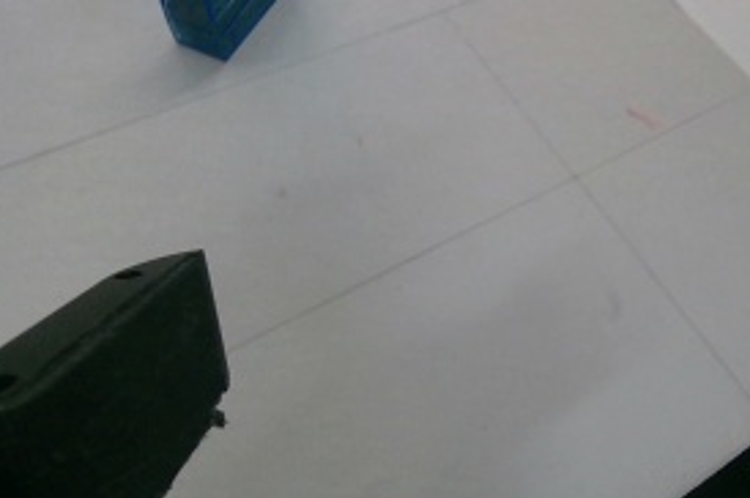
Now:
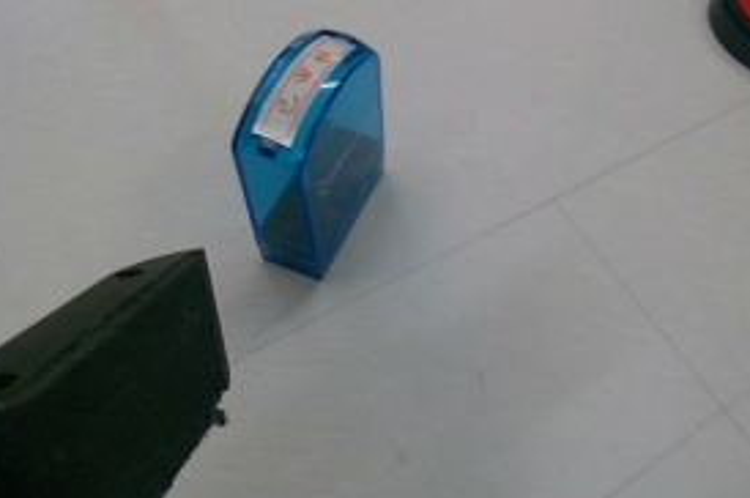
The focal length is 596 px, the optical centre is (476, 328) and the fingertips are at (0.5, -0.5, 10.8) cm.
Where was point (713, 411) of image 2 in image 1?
[565, 178]
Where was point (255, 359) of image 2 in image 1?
[163, 118]
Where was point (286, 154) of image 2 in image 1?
out of view
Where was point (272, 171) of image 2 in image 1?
out of view
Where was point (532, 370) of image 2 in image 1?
[406, 138]
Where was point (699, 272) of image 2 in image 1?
[568, 72]
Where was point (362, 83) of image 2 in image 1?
out of view
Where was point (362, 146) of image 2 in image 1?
out of view
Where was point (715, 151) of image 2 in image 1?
out of view
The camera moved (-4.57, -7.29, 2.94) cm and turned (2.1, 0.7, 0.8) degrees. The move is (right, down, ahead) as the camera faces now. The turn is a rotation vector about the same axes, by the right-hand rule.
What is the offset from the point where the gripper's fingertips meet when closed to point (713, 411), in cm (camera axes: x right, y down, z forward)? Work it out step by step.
Match in image 1: (565, 178)
Lens distortion: small
Corrected for the turn = (565, 178) rotated by (-2.1, -0.7, -0.8) degrees = (555, 200)
Disparity in y = 200 - 411 = -211 px
Pixels from centre = 200 - 328 = -128 px
Depth = (focal length * move down - pixels from centre * move ahead) / disparity = (596 * (-7.29) - (-128) * 2.94) / (-211) = (-4344.84 - (-376.32)) / (-211) = -3968.52 / (-211) = 18.8 cm
Right of the camera = (x - centre x) * depth / focal length = (713 - 476) * 18.8 / 596 = 7.5 cm
Down from the camera = (y - centre y) * depth / focal length = (411 - 328) * 18.8 / 596 = 2.6 cm
From the fingertips = (right, down, depth) - fingertips = (7.5, 2.6, 18.8) - (0.5, -0.5, 10.8) = (7.0, 3.1, 8.0) cm
Between the fingers? no
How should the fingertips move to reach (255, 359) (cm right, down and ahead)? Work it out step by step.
Match in image 1: (163, 118)
Lens distortion: small
Corrected for the turn = (163, 118) rotated by (-2.1, -0.7, -0.8) degrees = (155, 145)
Disparity in y = 145 - 359 = -214 px
Pixels from centre = 145 - 328 = -183 px
Depth = (focal length * move down - pixels from centre * move ahead) / disparity = (596 * (-7.29) - (-183) * 2.94) / (-214) = (-4344.84 - (-538.02)) / (-214) = -3806.82 / (-214) = 17.8 cm
Right of the camera = (x - centre x) * depth / focal length = (255 - 476) * 17.8 / 596 = -6.6 cm
Down from the camera = (y - centre y) * depth / focal length = (359 - 328) * 17.8 / 596 = 0.9 cm
From the fingertips = (right, down, depth) - fingertips = (-6.6, 0.9, 17.8) - (0.5, -0.5, 10.8) = (-7.1, 1.4, 7.0) cm
Between the fingers? no
